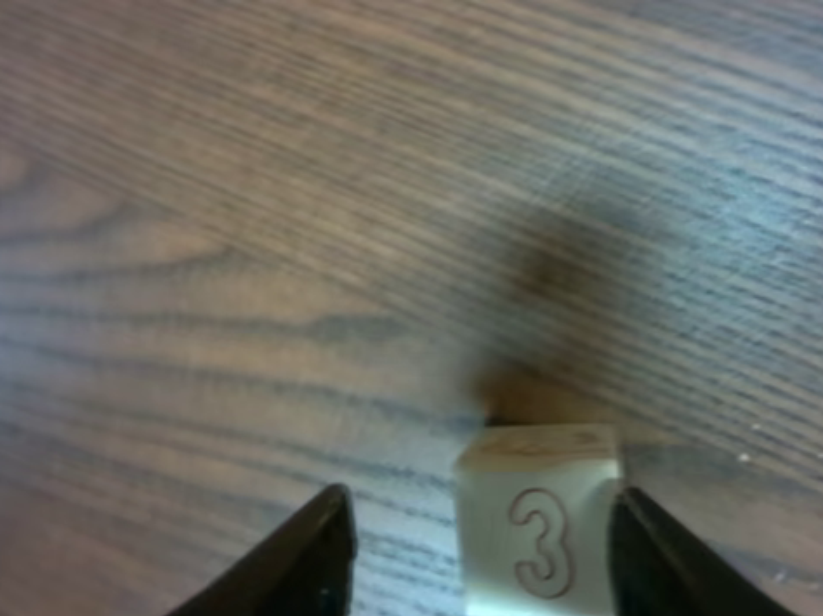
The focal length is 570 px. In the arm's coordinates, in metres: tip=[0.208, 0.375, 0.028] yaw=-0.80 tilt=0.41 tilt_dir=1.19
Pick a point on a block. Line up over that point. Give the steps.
Block: pixel (540, 474)
Where the gripper would land: (481, 510)
Error right in the image ≈ 0.011 m
Error up in the image ≈ 0.007 m
Image right, in the arm's axes = (cos(yaw), sin(yaw)) = (cos(-0.80), sin(-0.80)) = (0.697, -0.717)
Image up, in the arm's axes = (-sin(yaw), cos(yaw)) = (0.717, 0.697)
Move = error right × image right + error up × image up = 0.011 × (0.697, -0.717) + 0.007 × (0.717, 0.697) = (0.013, -0.003) m
Target = tip + move = (0.208, 0.375) + (0.013, -0.003) = (0.221, 0.372) m
Distance to move = √(0.013² + (-0.003)²) = 0.013 m
Lined up before moving (within 0.02 m)? 0.013 < 0.02, so yes
